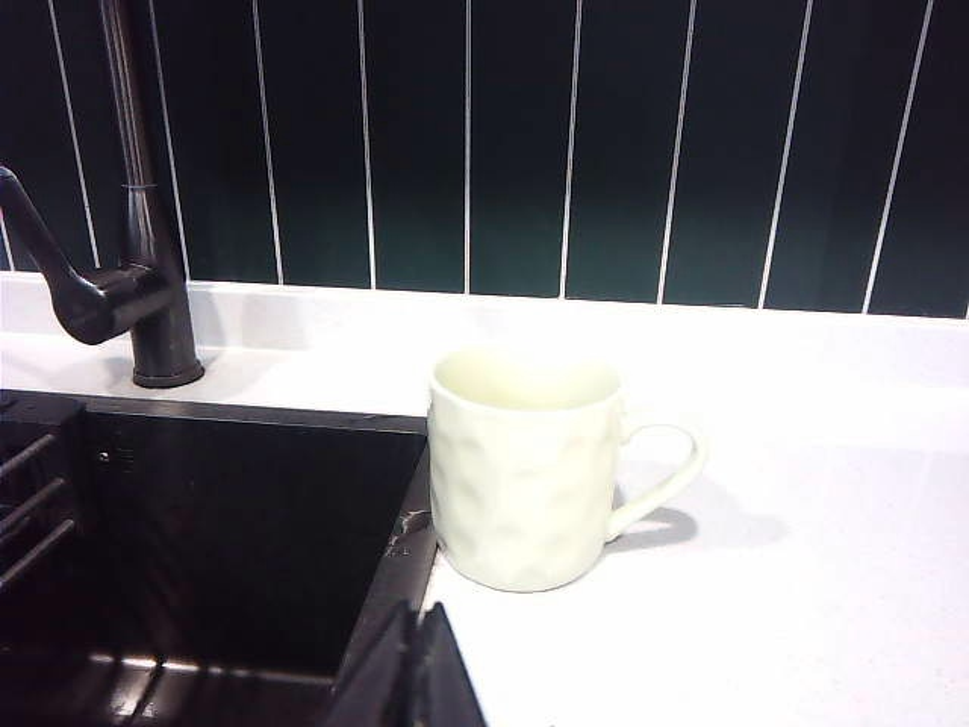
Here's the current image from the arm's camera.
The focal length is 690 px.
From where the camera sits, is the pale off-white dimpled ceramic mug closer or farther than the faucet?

Closer

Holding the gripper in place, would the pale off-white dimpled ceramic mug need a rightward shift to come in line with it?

No

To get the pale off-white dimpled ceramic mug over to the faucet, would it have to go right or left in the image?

Left

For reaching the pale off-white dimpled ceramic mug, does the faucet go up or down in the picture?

Down

